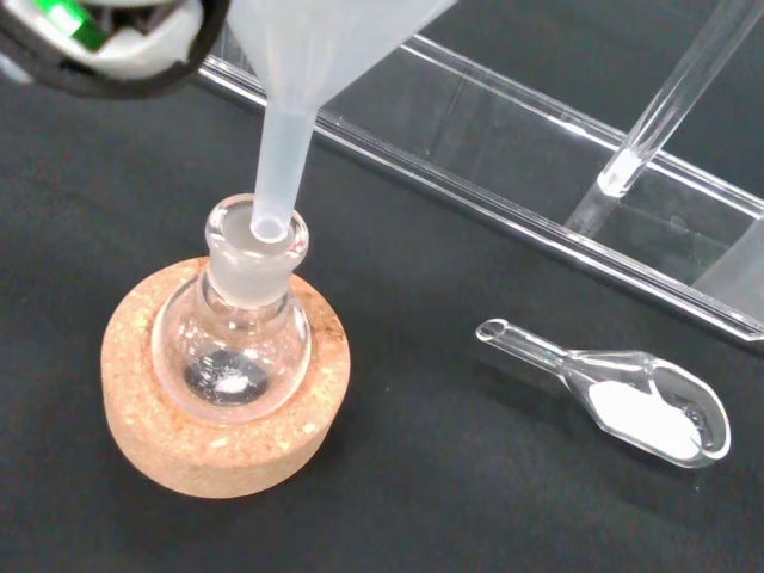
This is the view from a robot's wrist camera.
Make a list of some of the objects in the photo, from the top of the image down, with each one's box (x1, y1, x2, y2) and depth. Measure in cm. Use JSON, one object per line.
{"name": "glass tube", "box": [566, 0, 764, 236], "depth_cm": 29.4}
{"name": "glass round-bottom flask", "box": [152, 195, 310, 424], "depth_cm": 21.9}
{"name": "cork ring stand", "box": [101, 258, 350, 498], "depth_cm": 21.6}
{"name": "glass weighing funnel", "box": [476, 319, 731, 468], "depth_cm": 29.0}
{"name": "white powder", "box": [215, 371, 249, 394], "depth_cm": 22.5}
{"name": "white powder", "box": [589, 382, 702, 460], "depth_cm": 29.0}

